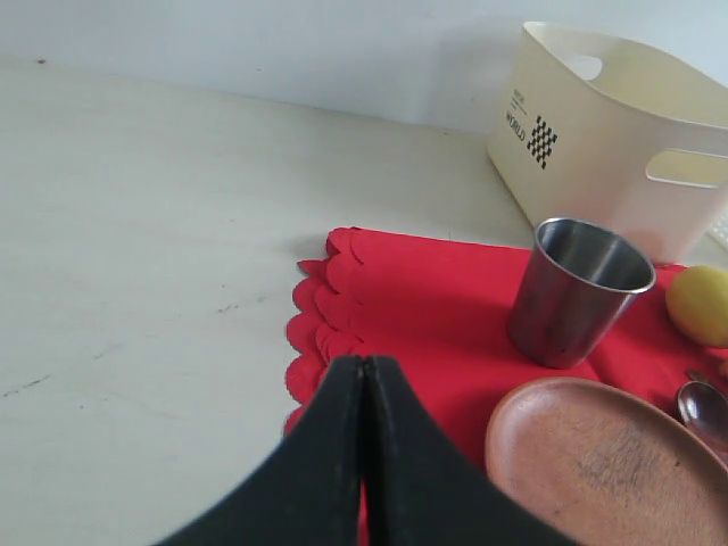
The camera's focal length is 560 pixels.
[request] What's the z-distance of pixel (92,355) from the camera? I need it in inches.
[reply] Somewhere near 12.1in.
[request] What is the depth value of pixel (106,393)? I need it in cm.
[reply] Its depth is about 29.1cm.
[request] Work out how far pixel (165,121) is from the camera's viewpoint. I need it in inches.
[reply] About 21.5in.
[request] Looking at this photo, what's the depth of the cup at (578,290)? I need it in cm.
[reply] Depth: 33.0cm.
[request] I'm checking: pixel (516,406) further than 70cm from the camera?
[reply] Nope
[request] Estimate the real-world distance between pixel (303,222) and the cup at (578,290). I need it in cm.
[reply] Straight line: 21.9cm.
